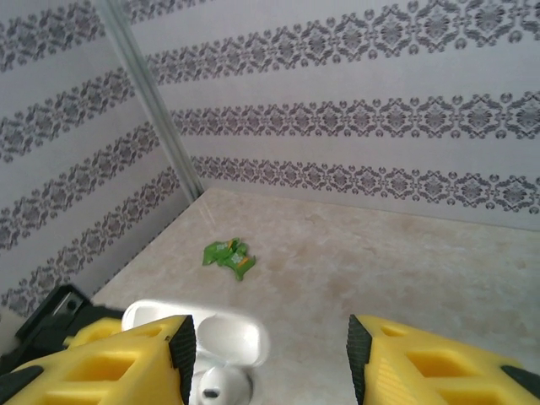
(1) What's the depth of the surface at (495,66) in this frame? [millimetres] Answer in a sentence.
Solution: The surface at (495,66) appears at a camera distance of 439 millimeters.
(2) What's the camera depth reading for the surface at (93,131)? [millimetres] Answer in a sentence.
Solution: The photo places the surface at (93,131) at a depth of 725 millimeters.
(3) Is the surface at (35,291) nearer the camera than the surface at (375,344) is? True or false?
Solution: false
(4) camera to the surface at (482,251) distance pls
[millimetres] Answer in a sentence.
Solution: The depth at the surface at (482,251) is 541 millimeters.
(5) How much distance separates the camera from the surface at (535,190)? [millimetres] Answer in a sentence.
Solution: In camera coordinates, the surface at (535,190) has a depth of 507 millimeters.
(6) How far does the surface at (237,293) sit from the surface at (535,190)? [millimetres] Answer in a sentence.
Solution: The vector from the surface at (535,190) to the surface at (237,293) has a length of 515 millimeters.
